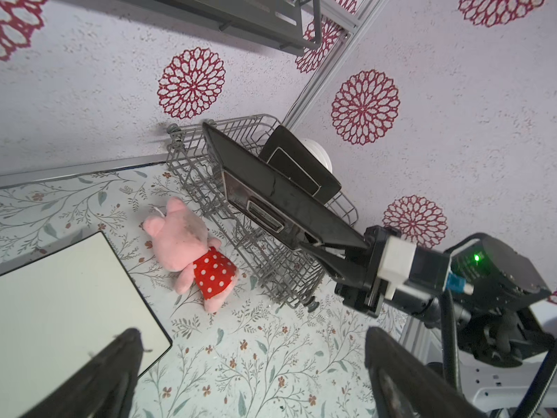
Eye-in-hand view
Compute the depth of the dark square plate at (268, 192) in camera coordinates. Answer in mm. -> 232 mm.
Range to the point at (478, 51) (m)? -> 0.606 m.
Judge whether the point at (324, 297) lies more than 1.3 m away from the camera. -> No.
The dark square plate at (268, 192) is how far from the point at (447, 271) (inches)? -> 6.5 in.
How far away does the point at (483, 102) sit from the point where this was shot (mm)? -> 626 mm.
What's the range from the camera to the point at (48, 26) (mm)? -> 281 mm.
